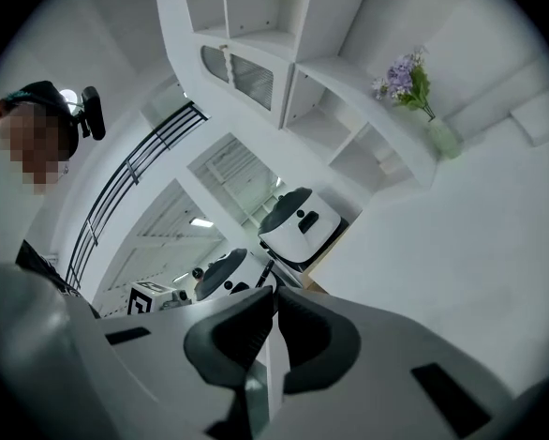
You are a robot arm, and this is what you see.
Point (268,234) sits 1018 mm from the camera.
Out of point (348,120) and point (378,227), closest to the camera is point (378,227).
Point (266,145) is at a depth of 1421 mm.
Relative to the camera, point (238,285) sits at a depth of 874 mm.
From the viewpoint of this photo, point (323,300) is 79 mm away.
